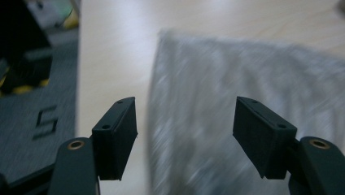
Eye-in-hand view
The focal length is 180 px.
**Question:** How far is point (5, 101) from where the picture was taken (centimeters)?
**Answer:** 119.0 cm

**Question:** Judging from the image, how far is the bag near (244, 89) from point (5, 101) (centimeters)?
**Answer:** 156.7 cm

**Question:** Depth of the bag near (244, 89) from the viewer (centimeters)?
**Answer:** 20.6 cm

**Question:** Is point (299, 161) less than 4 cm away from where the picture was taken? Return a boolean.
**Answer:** false

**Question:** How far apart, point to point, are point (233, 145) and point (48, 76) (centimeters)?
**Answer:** 153.8 cm

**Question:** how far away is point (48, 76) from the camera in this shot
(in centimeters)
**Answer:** 132.1 cm

